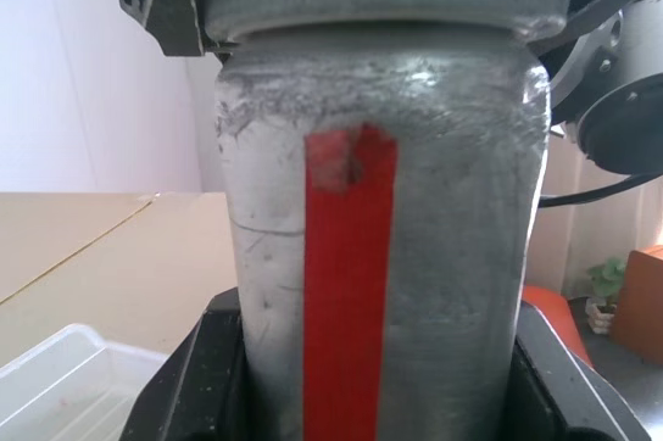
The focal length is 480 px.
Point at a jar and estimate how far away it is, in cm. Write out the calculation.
Location: (349, 341)
Opposite edges: (239, 291), (522, 278)
Span in pixels = √((522 − 239)² + (291 − 278)²) = 283 px
Actual span ≈ 3.7 cm
Distance from the camera = focal length × actual span / span in pixels = 480 × 3.7 / 283 = 6.3 cm
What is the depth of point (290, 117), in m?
0.057
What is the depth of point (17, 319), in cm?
35.3
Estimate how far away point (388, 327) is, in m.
0.058
